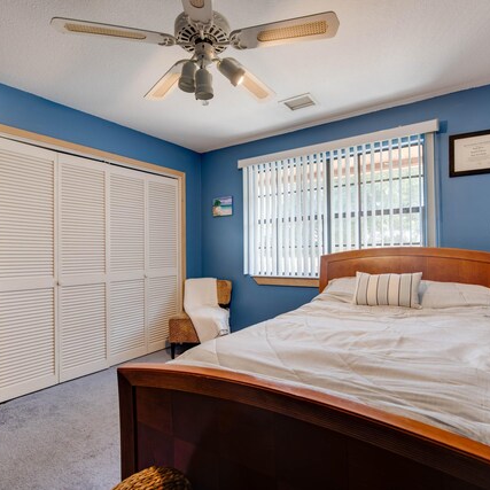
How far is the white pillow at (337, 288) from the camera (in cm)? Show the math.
Edges: (312, 299), (353, 302)
Physical size ≈ 34.7 cm
Size in the image = √((353 − 312)² + (302 − 299)²) = 41 px
Focal length ≈ 320 px
Distance from the camera = focal length × physical size / size in the image = 320 × 34.7 / 41 = 270.8 cm
